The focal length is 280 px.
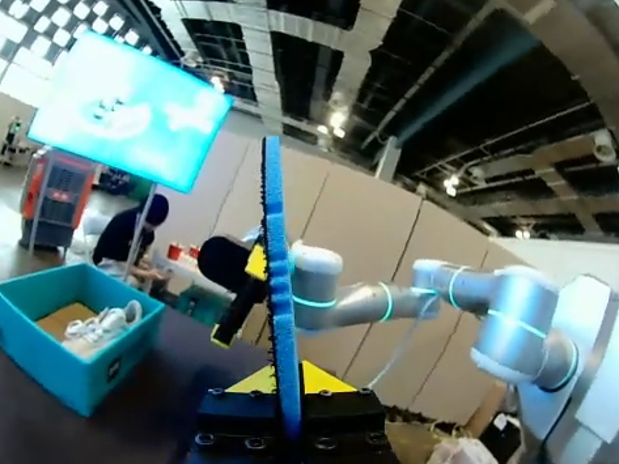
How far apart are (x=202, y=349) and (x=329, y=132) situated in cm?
802.9

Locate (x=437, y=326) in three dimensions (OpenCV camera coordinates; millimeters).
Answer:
(1165, 815, 2192)

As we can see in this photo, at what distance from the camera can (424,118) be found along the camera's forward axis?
5615mm

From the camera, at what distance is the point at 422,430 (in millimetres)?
2024

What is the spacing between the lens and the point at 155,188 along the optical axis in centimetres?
136.1

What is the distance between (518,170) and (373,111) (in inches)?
161.43

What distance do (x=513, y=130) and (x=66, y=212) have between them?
7462 millimetres

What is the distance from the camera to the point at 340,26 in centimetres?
408.9

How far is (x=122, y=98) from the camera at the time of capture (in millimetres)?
1050

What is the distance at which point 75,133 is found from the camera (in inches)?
36.46

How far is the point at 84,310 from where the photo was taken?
1.927 feet

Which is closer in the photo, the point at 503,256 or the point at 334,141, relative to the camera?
the point at 503,256

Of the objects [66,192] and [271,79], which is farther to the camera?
[271,79]

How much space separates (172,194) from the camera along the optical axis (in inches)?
96.23

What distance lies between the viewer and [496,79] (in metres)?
3.530

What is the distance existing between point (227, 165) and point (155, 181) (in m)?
1.178

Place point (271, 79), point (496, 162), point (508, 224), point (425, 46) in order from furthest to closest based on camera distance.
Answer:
point (508, 224), point (271, 79), point (496, 162), point (425, 46)

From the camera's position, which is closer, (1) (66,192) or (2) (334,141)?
(1) (66,192)

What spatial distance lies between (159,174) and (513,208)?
8194 millimetres

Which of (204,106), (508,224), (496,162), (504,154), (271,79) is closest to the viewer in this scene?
(204,106)

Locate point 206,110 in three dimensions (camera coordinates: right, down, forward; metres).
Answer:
(-0.575, -0.710, 1.399)

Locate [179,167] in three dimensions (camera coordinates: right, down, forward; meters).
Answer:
(-0.714, -0.372, 1.399)

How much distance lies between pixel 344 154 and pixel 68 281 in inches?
327.78
